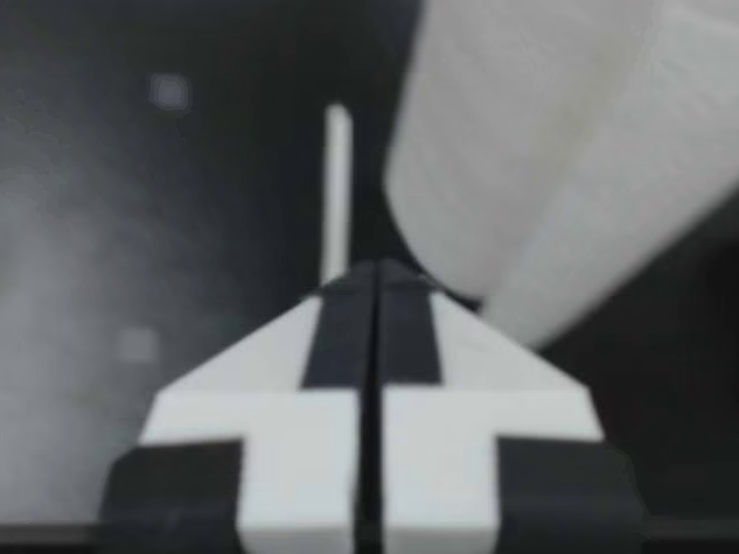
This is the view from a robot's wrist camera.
Find out if the spot at pixel x=667, y=366 is farther than 20 cm from the camera
Yes or no? Yes
Is the spot at pixel x=225, y=310 farther from the camera than the spot at pixel x=256, y=72? Yes or no? No
Estimate how far from the lens the spot at pixel x=648, y=290 is. ~43.8 cm
Depth reading at the spot at pixel x=146, y=118? ~44.5 cm
How far away does the spot at pixel x=687, y=309 sit from the point where this was shot? ~43.8 cm
Say the depth of the spot at pixel x=276, y=140. ~44.7 cm
